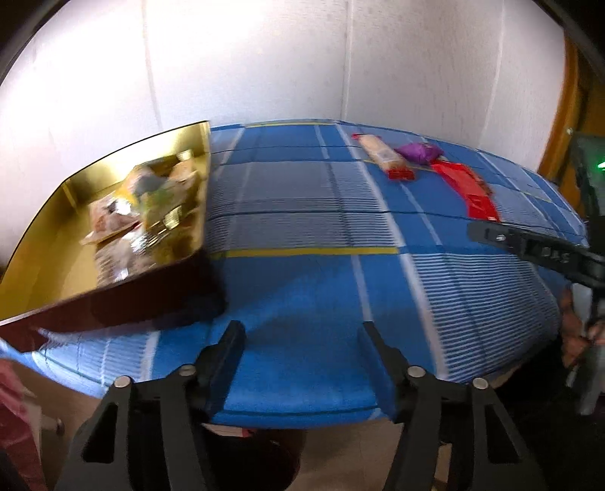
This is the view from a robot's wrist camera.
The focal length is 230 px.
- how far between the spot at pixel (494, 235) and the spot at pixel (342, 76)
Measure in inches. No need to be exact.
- That's roughly 15 inches.
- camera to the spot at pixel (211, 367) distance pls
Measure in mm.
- Maybe 73 millimetres.
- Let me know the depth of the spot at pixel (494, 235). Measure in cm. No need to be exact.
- Somewhere near 13 centimetres.
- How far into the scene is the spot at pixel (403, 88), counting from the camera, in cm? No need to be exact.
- 33 centimetres.
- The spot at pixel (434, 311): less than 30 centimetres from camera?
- yep
